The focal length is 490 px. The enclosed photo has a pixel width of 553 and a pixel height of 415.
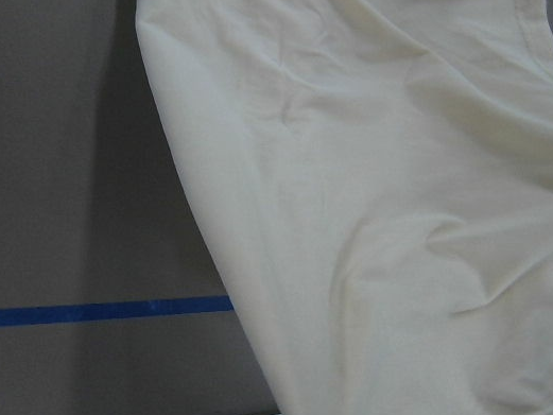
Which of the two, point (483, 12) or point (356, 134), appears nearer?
point (356, 134)

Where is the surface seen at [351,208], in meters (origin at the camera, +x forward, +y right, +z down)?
(0.300, 0.046, 0.001)

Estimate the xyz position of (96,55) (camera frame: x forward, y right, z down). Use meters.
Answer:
(0.276, -0.100, -0.084)

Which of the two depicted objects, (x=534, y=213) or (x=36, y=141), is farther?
(x=534, y=213)

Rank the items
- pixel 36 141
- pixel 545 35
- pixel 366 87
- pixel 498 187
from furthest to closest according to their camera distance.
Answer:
pixel 545 35 > pixel 498 187 > pixel 366 87 > pixel 36 141

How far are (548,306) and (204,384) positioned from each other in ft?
0.80

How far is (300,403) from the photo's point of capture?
0.16m

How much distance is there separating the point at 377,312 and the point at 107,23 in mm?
222

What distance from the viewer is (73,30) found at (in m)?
0.27

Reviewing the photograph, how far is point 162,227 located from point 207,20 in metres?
0.12

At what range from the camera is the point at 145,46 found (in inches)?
9.43

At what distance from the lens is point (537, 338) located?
1.115 feet

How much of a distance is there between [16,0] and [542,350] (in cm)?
39.0

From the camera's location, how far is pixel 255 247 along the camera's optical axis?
19.0 cm

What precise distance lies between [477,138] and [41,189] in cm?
27.6

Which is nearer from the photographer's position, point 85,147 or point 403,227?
point 85,147

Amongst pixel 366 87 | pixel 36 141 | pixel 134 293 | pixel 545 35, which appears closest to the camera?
pixel 36 141

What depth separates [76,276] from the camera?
283mm

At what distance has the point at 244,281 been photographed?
17.5 cm

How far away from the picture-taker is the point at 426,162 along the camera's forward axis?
32.5 cm

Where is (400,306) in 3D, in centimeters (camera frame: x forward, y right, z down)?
(29.7, 7.5, 6.0)

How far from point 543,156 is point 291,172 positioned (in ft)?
0.62

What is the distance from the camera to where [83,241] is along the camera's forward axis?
282 mm
